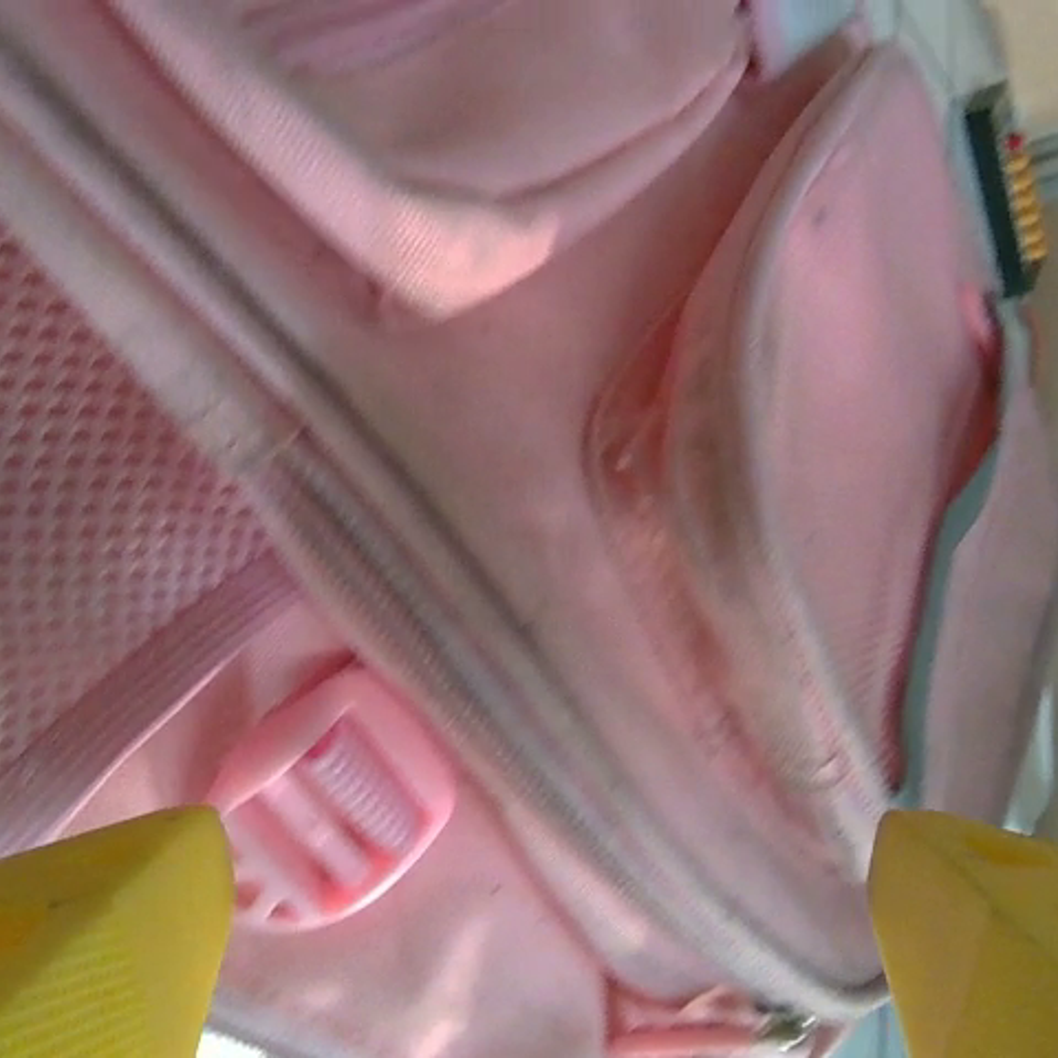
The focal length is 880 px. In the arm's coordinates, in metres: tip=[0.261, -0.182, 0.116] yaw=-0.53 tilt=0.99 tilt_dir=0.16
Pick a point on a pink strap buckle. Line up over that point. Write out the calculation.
Pink strap buckle: at (329, 805)
Spot straight below the gripper: (267, 788)
Offset right in the image ≈ 0.010 m
Offset up in the image ≈ -0.003 m
Image right, in the arm's axes = (cos(yaw), sin(yaw)) = (cos(-0.53), sin(-0.53)) = (0.863, -0.506)
Image up, in the arm's axes = (-sin(yaw), cos(yaw)) = (0.506, 0.863)
Move = offset right × image right + offset up × image up = 0.010 × (0.863, -0.506) + (-0.003) × (0.506, 0.863) = (0.007, -0.008) m
New position = tip + move = (0.261, -0.182) + (0.007, -0.008) = (0.268, -0.190) m
Distance to move = √(0.007² + (-0.008)²) = 0.011 m
Lined up before the move (within 0.02 m)? 0.011 < 0.02, so yes
